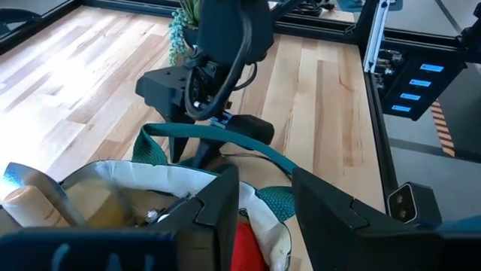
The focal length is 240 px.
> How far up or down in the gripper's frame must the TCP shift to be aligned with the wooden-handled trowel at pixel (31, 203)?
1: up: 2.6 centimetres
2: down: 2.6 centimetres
2
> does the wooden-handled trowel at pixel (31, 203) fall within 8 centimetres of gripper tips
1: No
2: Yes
1
